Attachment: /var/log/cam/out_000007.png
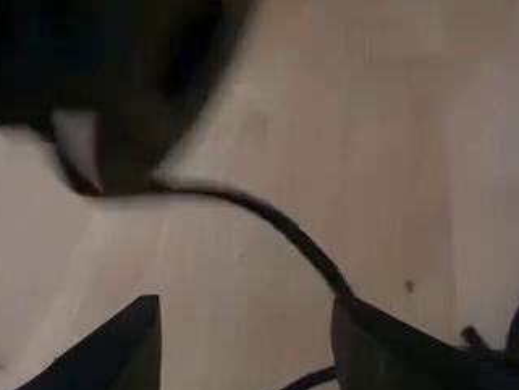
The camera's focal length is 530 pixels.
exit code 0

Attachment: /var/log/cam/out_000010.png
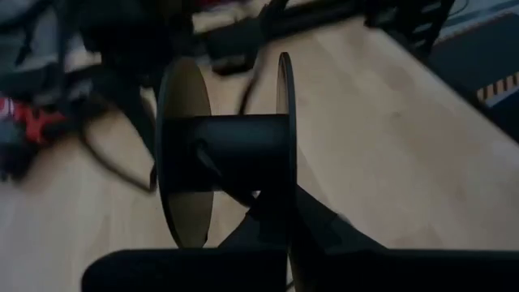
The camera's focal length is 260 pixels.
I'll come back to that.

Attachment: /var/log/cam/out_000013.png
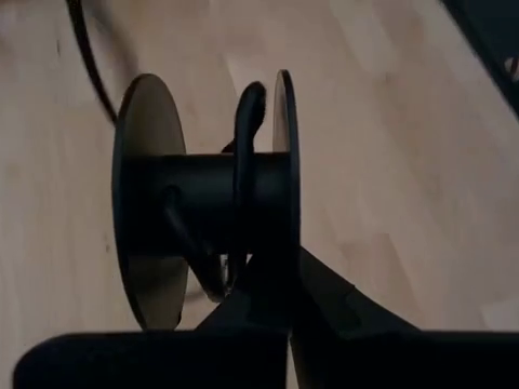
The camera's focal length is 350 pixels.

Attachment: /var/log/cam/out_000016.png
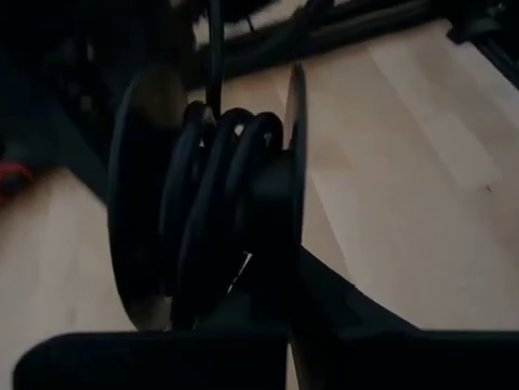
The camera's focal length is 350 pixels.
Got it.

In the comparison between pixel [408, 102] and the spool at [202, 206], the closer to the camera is the spool at [202, 206].
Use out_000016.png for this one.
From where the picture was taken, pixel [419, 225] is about 321 mm away.
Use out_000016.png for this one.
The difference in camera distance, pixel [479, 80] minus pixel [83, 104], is 258 mm.
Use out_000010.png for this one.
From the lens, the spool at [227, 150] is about 107 mm away.
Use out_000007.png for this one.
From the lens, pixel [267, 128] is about 292 mm away.
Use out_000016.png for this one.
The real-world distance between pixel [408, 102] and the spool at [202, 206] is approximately 373 mm.
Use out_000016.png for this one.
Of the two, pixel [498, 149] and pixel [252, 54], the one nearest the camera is pixel [498, 149].
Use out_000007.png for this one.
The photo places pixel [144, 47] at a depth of 97 mm.
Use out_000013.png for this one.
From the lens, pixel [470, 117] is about 336 mm away.
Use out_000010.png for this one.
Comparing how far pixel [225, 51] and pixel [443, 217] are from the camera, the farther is pixel [443, 217].
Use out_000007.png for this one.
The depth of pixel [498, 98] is 276 mm.
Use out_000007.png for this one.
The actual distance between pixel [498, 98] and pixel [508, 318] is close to 125 mm.
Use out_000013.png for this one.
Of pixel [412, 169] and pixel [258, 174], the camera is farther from pixel [412, 169].
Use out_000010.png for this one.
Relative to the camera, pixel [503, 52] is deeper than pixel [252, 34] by 1262 mm.
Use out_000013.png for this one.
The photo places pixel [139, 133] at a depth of 108 mm.
